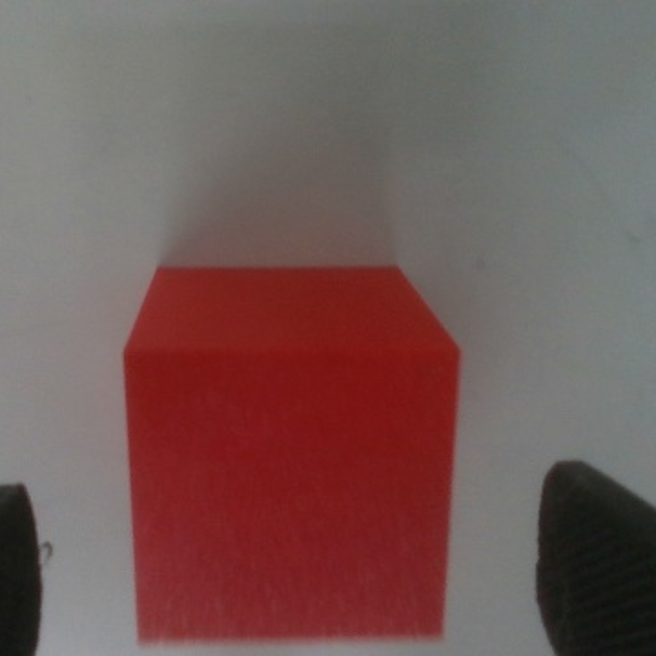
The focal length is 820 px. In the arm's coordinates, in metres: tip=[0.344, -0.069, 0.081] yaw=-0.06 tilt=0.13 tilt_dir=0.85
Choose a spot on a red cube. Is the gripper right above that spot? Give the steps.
Red cube: pixel (290, 447)
Going straight down, the gripper lands at: (293, 534)
Error right in the image ≈ 0.000 m
Error up in the image ≈ 0.014 m
Image right, in the arm's axes = (cos(yaw), sin(yaw)) = (cos(-0.06), sin(-0.06)) = (0.998, -0.060)
Image up, in the arm's axes = (-sin(yaw), cos(yaw)) = (0.060, 0.998)
Move = error right * image right + error up * image up = 0.000 * (0.998, -0.060) + 0.014 * (0.060, 0.998) = (0.001, 0.014) m
New position = tip + move = (0.344, -0.069) + (0.001, 0.014) = (0.345, -0.055) m
Distance to move = sqrt(0.001^2 + 0.014^2) = 0.014 m
Lined up (within 0.02 m)? 0.014 < 0.02, so yes
